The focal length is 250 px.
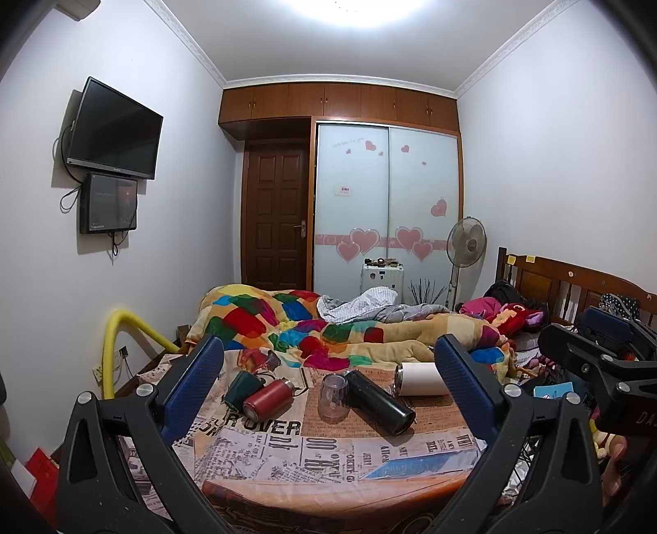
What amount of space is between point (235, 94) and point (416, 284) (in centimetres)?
277.7

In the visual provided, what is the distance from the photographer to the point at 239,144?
2.824 metres

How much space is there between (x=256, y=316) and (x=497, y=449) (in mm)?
1048

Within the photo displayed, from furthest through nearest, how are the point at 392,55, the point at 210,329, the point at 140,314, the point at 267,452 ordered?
1. the point at 392,55
2. the point at 140,314
3. the point at 210,329
4. the point at 267,452

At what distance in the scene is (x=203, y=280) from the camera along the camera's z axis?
2229mm

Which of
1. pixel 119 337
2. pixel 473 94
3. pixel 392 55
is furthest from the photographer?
pixel 473 94

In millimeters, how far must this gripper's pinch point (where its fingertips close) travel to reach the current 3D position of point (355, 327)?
967

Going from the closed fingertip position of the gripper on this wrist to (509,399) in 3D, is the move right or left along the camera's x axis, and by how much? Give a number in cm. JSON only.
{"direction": "right", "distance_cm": 6.2}

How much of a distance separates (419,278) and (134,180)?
250.1 centimetres

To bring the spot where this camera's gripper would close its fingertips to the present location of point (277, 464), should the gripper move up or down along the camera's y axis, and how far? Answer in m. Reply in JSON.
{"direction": "down", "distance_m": 0.326}

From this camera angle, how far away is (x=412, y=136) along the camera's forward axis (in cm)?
222.1

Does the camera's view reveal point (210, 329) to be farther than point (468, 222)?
No

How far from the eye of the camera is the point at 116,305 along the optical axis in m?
1.025

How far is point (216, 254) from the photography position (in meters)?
2.519

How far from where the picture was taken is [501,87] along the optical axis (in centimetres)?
128.2

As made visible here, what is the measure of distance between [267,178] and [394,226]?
164.0 cm

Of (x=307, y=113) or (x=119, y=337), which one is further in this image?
(x=307, y=113)

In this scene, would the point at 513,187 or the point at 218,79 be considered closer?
the point at 513,187

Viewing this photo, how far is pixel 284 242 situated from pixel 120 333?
2.191 m

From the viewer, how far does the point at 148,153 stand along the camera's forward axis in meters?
1.138

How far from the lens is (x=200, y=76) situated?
1.576m

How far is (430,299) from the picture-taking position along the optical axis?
2397 mm

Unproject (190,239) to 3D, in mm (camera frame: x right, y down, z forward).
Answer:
(-1208, -221, 1953)

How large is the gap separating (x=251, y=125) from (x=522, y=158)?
101.30 inches

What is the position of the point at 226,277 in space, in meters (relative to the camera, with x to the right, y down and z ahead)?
(-1.225, 0.147, 2.835)

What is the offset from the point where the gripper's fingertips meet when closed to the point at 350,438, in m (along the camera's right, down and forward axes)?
(0.041, 0.312, 0.287)

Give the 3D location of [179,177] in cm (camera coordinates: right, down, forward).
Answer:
(-119.9, -69.3, 166.8)
